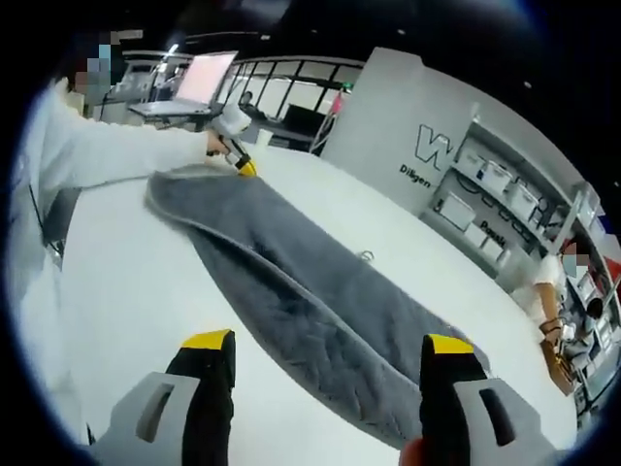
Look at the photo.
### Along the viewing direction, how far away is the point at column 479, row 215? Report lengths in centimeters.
approximately 196.8 cm

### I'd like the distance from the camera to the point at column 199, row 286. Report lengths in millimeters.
approximately 194 mm

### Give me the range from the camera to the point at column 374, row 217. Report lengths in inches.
approximately 25.4 in

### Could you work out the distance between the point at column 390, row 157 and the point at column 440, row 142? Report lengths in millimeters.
approximately 723 mm

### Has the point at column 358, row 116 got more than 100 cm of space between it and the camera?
yes

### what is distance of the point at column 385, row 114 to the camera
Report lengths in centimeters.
approximately 228.9 cm

